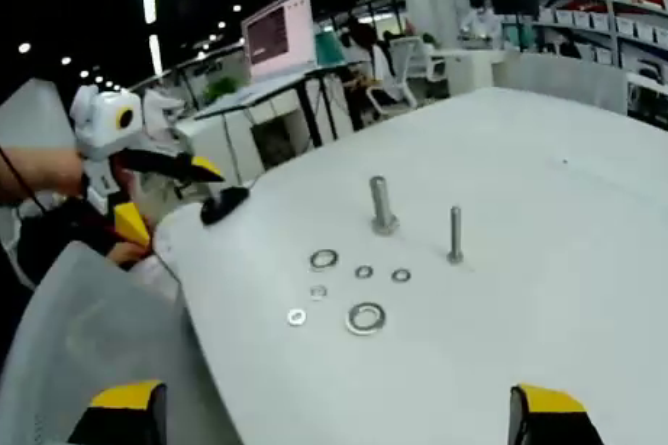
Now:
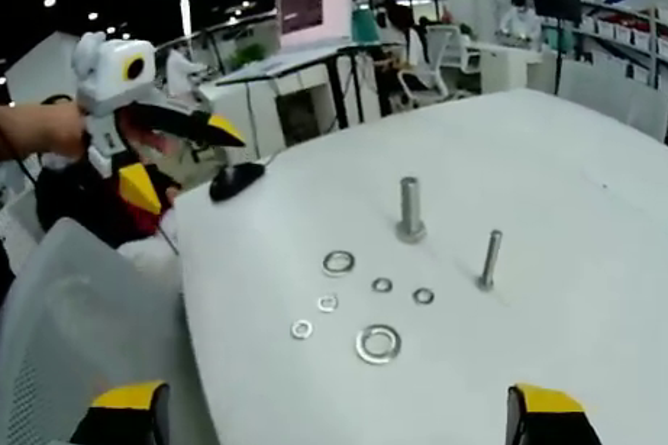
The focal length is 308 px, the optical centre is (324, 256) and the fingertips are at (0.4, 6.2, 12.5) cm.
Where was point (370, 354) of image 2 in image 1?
[358, 327]
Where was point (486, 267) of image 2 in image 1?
[453, 241]
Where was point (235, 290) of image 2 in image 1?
[233, 295]
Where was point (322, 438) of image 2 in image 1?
[323, 404]
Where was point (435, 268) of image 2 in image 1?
[409, 252]
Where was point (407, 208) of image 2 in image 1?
[379, 204]
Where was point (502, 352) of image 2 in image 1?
[477, 318]
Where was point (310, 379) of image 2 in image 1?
[308, 356]
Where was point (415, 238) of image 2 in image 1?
[389, 230]
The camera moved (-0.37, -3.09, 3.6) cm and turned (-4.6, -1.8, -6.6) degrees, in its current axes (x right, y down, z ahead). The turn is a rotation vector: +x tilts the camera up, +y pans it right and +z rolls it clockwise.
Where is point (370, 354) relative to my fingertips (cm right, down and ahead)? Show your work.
In image 1: (358, 327)
Lens distortion: small
Without the rotation = (358, 327) rotated by (4.6, 1.8, 6.6) degrees = (360, 306)
Shift in y = 306 - 354 = -48 px
Pixels from centre = 306 - 256 = 50 px
Depth = (focal length * move down - pixels from centre * move ahead) / shift = (308 * (-3.09) - 50 * 3.6) / (-48) = (-951.72 - 180) / (-48) = -1131.72 / (-48) = 23.6 cm
Right of the camera ≈ 3.7 cm
Down from the camera ≈ 7.8 cm
Offset = (right, down, depth) - fingertips = (3.7, 7.8, 23.6) - (0.4, 6.2, 12.5) = (3.3, 1.6, 11.1) cm
Between the fingers? no
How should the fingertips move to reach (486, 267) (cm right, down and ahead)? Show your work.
In image 1: (453, 241)
Lens distortion: noticeable, but triangulation still works here
Without the rotation = (453, 241) rotated by (4.6, 1.8, 6.6) degrees = (468, 232)
Shift in y = 232 - 267 = -35 px
Pixels from centre = 232 - 256 = -24 px
Depth = (focal length * move down - pixels from centre * move ahead) / shift = (308 * (-3.09) - (-24) * 3.6) / (-35) = (-951.72 - (-86.4)) / (-35) = -865.32 / (-35) = 24.7 cm
Right of the camera ≈ 14.3 cm
Down from the camera ≈ 1.0 cm
Offset = (right, down, depth) - fingertips = (14.3, 1.0, 24.7) - (0.4, 6.2, 12.5) = (13.9, -5.2, 12.2) cm
Between the fingers? no
